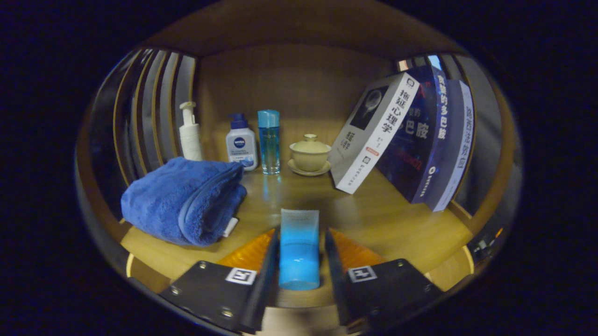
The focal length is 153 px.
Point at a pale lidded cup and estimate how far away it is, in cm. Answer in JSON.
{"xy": [309, 153], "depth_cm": 26.8}
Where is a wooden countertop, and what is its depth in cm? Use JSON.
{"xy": [373, 218], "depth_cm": 17.8}
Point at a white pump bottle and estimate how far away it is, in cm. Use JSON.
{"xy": [190, 134], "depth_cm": 23.1}
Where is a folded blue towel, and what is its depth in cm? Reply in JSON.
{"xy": [184, 200], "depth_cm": 11.0}
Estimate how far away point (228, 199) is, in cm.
17.4
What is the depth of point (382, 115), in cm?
17.9
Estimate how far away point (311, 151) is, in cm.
26.8
